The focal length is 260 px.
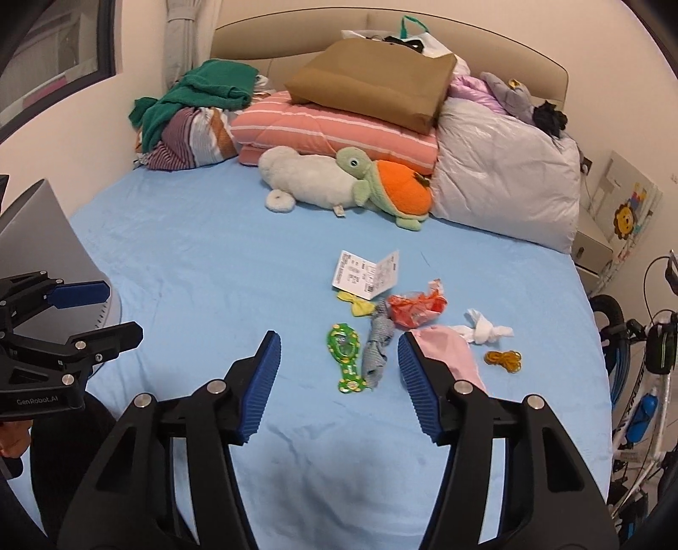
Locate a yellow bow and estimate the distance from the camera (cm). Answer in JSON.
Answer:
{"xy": [358, 306], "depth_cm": 41.0}

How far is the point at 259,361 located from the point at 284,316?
306 millimetres

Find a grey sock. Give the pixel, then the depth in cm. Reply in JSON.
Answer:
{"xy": [377, 347], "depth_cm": 34.9}

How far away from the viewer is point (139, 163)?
0.850 m

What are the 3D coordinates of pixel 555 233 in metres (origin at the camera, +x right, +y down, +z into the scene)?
(0.589, -0.105, 0.522)

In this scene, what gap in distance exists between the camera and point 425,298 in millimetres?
376

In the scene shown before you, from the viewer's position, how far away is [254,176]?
71.5cm

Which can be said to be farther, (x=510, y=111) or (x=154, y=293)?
(x=510, y=111)

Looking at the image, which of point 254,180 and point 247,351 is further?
point 254,180

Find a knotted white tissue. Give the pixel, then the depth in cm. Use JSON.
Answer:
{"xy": [483, 330], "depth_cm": 36.2}

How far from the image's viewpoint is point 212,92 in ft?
2.278

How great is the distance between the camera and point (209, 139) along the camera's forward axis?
0.713 m

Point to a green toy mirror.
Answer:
[346, 358]

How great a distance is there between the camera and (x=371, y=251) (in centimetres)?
50.9

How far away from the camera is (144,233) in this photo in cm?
52.0

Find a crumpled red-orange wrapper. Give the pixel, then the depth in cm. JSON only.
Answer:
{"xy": [418, 309], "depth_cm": 37.1}

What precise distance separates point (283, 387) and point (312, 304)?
14.3cm

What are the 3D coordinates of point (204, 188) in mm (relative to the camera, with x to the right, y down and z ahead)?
(-393, -247, 672)

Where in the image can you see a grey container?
(38,237)

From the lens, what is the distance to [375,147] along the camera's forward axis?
1.922ft

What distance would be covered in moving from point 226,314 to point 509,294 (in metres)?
0.532

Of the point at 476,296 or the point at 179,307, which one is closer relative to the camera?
the point at 179,307

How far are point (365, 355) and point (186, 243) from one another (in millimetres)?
432
